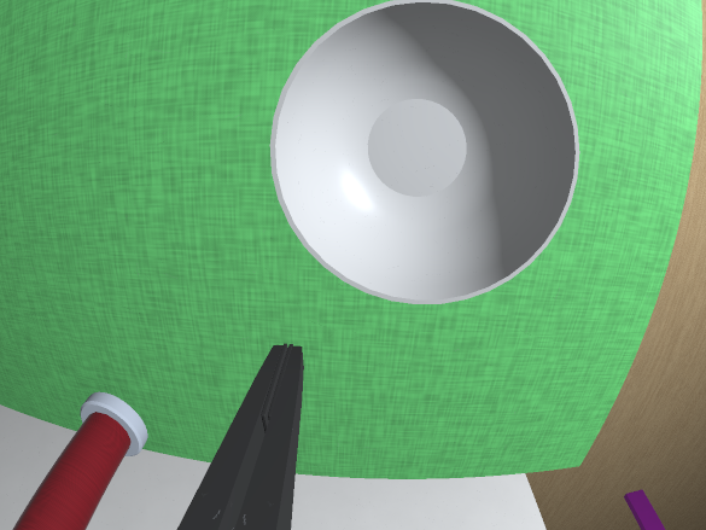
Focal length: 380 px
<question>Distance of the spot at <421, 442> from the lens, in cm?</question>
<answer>36.7</answer>
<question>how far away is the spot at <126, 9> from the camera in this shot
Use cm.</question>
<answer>22.5</answer>
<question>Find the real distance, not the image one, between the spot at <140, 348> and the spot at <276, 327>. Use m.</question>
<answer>0.150</answer>
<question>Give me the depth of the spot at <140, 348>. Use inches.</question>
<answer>13.2</answer>
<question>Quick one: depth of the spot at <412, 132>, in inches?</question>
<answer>10.1</answer>
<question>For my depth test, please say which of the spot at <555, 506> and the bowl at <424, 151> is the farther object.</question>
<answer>spot at <555, 506></answer>
